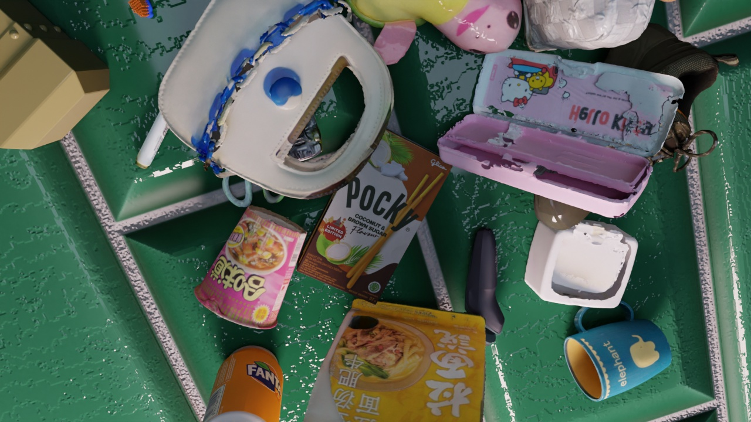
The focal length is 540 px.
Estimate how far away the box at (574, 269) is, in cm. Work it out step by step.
Edge pixels: (526, 263), (634, 262)
Actual span: about 12.6 cm
Apparent span = sqrt((634 - 526)^2 + (263 - 262)^2) = 108 px
Depth = focal length * actual span / apparent span = 540 * 12.6 / 108 = 63.0 cm
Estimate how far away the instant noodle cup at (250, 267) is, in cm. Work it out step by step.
Edge pixels: (274, 212), (227, 320)
Actual span: about 12.9 cm
Apparent span = sqrt((274 - 227)^2 + (320 - 212)^2) = 118 px
Depth = focal length * actual span / apparent span = 540 * 12.9 / 118 = 59.0 cm
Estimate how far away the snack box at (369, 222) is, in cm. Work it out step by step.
Edge pixels: (413, 142), (335, 287)
Actual span: about 18.7 cm
Apparent span = sqrt((413 - 335)^2 + (287 - 142)^2) = 165 px
Depth = focal length * actual span / apparent span = 540 * 18.7 / 165 = 61.2 cm
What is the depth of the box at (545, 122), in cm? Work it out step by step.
Edge pixels: (475, 88), (660, 148)
Actual span: about 19.4 cm
Apparent span = sqrt((660 - 475)^2 + (148 - 88)^2) = 194 px
Depth = focal length * actual span / apparent span = 540 * 19.4 / 194 = 54.0 cm
